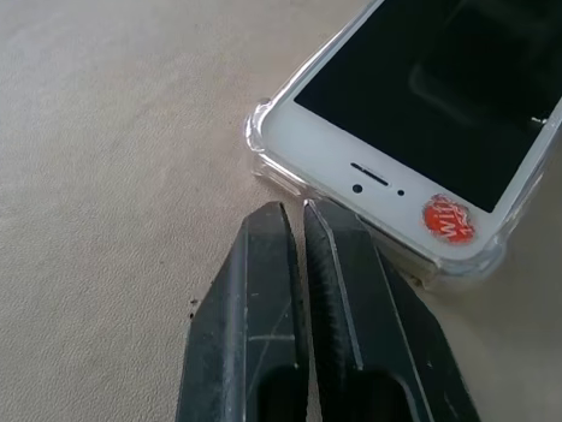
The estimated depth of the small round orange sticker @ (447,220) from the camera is 96mm.
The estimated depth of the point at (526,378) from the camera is 97mm.
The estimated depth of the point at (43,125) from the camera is 124mm.
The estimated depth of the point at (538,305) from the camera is 102mm.
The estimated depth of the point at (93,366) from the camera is 90mm.
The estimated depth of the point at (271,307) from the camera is 71mm.
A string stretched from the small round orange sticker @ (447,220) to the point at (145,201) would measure 67mm.
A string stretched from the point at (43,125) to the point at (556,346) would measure 132mm.
